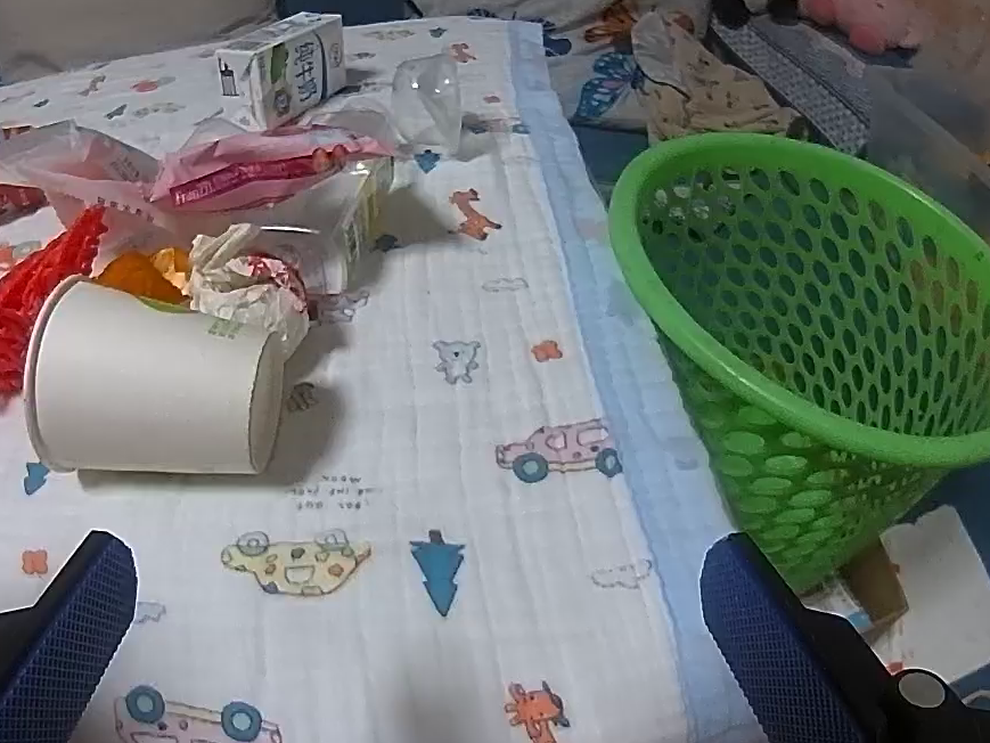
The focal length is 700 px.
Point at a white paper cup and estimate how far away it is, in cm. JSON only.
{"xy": [130, 384], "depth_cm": 22.3}
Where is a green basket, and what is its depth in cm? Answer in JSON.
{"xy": [852, 349], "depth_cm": 44.9}
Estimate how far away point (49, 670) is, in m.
0.078
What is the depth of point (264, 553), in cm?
23.0
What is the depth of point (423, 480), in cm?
25.1
